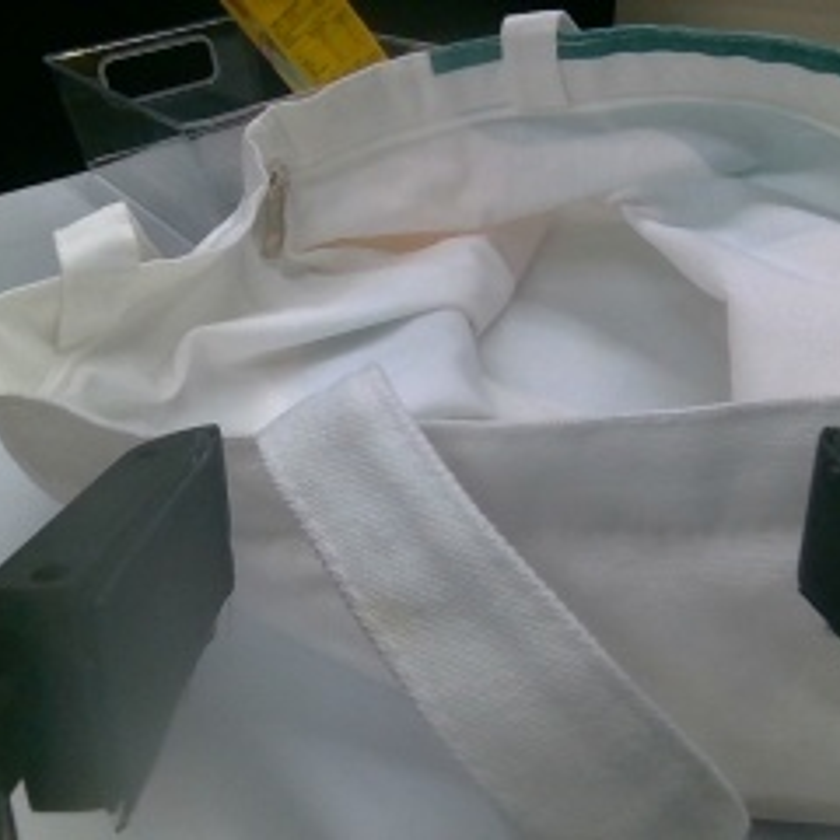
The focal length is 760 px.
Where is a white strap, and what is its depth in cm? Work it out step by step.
Location: (589, 768)
Edges: (418, 705), (552, 592)
Apparent size = √((552 − 418)² + (705 − 592)²) = 175 px
Actual size ≈ 2.3 cm
Distance from the camera = focal length × actual size / apparent size = 760 × 2.3 / 175 = 10.0 cm
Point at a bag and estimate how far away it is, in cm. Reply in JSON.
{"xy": [603, 253], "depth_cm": 35.9}
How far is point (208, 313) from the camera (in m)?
0.280
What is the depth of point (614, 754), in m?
0.094
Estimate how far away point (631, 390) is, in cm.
28.4
